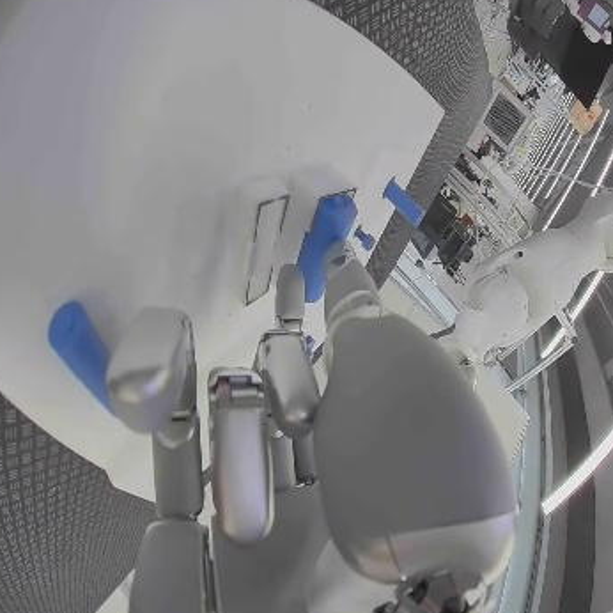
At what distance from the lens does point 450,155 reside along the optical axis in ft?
1.297

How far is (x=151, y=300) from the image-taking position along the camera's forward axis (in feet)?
0.293

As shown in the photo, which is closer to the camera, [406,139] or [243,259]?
[243,259]

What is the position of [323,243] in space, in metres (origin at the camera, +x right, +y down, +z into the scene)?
(0.009, -0.027, 0.129)

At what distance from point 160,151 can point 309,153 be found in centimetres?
7.4

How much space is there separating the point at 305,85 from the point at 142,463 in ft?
0.690

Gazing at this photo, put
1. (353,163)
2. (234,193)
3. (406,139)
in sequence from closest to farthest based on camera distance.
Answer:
(234,193) → (353,163) → (406,139)

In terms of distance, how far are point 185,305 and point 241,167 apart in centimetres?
5.6

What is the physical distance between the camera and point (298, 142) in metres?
0.106

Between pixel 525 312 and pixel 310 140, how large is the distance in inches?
12.40

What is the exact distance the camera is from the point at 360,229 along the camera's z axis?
224 millimetres

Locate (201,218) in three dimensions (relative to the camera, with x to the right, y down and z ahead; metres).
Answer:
(-0.042, -0.029, 0.090)

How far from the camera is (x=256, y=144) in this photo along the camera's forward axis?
0.295 feet

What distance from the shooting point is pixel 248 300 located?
0.441 feet

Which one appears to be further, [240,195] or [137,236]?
[240,195]

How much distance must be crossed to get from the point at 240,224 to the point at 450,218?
1.789 meters

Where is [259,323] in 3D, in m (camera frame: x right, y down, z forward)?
(-0.035, 0.010, 0.176)

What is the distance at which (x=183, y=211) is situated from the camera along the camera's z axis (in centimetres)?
8.2

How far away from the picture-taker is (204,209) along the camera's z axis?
0.293 ft

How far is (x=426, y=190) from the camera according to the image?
0.417 m

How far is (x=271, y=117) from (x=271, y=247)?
0.051 metres

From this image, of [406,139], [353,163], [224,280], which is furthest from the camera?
[406,139]

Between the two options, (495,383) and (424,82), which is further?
(495,383)
